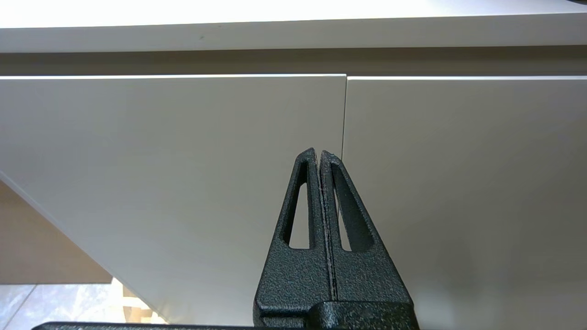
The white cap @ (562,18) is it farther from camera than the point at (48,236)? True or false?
I'd need a view that shows the white cap, and this one doesn't.
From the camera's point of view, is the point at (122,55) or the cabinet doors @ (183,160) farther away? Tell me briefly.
Farther: the cabinet doors @ (183,160)
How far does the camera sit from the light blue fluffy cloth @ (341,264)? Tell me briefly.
I don't see any light blue fluffy cloth in this image.
